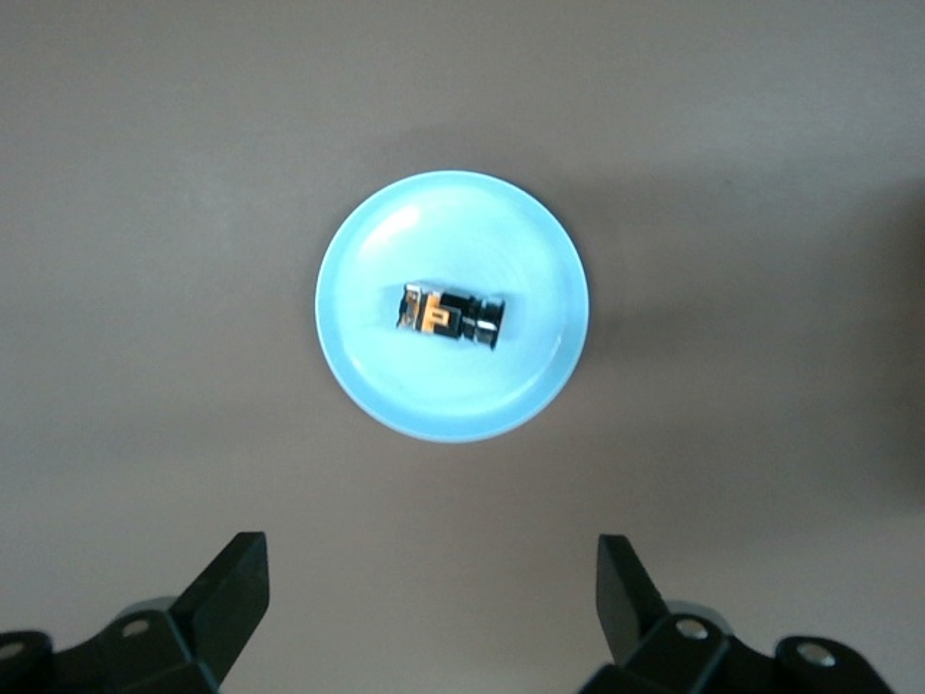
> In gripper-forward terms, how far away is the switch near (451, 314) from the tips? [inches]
The switch near (451, 314) is 7.9 in ahead.
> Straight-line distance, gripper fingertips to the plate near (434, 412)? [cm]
About 24.4 cm straight-line.
